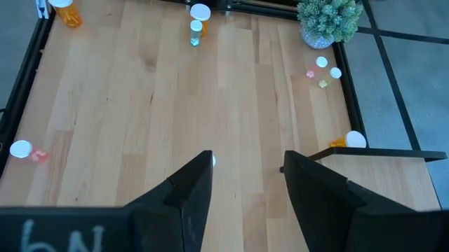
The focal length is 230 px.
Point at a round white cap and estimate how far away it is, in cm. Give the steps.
Location: (21, 149)
Opposite edges: (21, 140), (21, 157)
Span in pixels = 157 - 140 = 17 px
Real span ≈ 2.8 cm
Depth = focal length × real span / span in pixels = 230 × 2.8 / 17 = 37.9 cm
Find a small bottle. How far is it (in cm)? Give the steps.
Location: (195, 24)
Opposite edges: (196, 20), (196, 46)
Span in pixels = 46 - 20 = 26 px
Real span ≈ 6.3 cm
Depth = focal length × real span / span in pixels = 230 × 6.3 / 26 = 55.7 cm
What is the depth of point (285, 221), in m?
0.455
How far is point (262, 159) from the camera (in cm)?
49.1
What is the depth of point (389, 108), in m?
1.753
